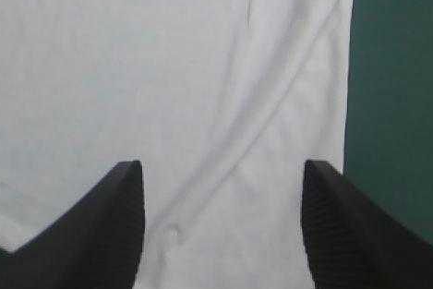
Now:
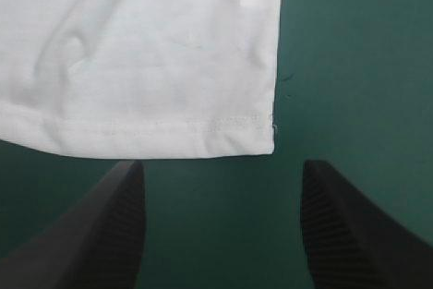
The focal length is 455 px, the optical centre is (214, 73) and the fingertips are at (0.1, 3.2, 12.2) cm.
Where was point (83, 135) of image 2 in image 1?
out of view
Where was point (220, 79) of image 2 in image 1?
[288, 274]
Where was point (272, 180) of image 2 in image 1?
out of view
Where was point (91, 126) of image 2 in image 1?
out of view
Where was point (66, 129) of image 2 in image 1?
out of view
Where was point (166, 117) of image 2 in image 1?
out of view
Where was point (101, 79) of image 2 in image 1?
[190, 263]
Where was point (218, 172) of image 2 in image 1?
out of view
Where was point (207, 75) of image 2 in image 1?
[276, 268]
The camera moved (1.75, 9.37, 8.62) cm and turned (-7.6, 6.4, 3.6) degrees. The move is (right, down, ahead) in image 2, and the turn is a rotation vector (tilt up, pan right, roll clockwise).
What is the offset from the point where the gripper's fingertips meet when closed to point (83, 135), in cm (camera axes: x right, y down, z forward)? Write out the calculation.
In image 1: out of view, so can't triangulate
Estimated depth ≈ 25.9 cm
Right of the camera = (x - centre x) * depth / focal length = (83 - 214) * 25.9 / 455 = -7.5 cm
Down from the camera = (y - centre y) * depth / focal length = (135 - 73) * 25.9 / 455 = 3.5 cm
From the fingertips = (right, down, depth) - fingertips = (-7.5, 3.5, 25.9) - (0.1, 3.2, 12.2) = (-7.6, 0.3, 13.7) cm
Between the fingers? no
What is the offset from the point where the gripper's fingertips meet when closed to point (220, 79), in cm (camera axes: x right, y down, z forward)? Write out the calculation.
In image 1: (288, 274)
Lens distortion: small
Corrected for the turn = (288, 274) rotated by (7.6, -6.4, -3.6) degrees = (244, 200)
Shift in y = 200 - 79 = 121 px
Pixels from centre = 200 - 73 = 127 px
Depth = (focal length * move down - pixels from centre * move ahead) / shift = (455 * 9.37 - 127 * 8.62) / 121 = (4263.35 - 1094.74) / 121 = 3168.61 / 121 = 26.2 cm
Right of the camera = (x - centre x) * depth / focal length = (220 - 214) * 26.2 / 455 = 0.3 cm
Down from the camera = (y - centre y) * depth / focal length = (79 - 73) * 26.2 / 455 = 0.3 cm
From the fingertips = (right, down, depth) - fingertips = (0.3, 0.3, 26.2) - (0.1, 3.2, 12.2) = (0.2, -2.9, 14.0) cm
Between the fingers? no
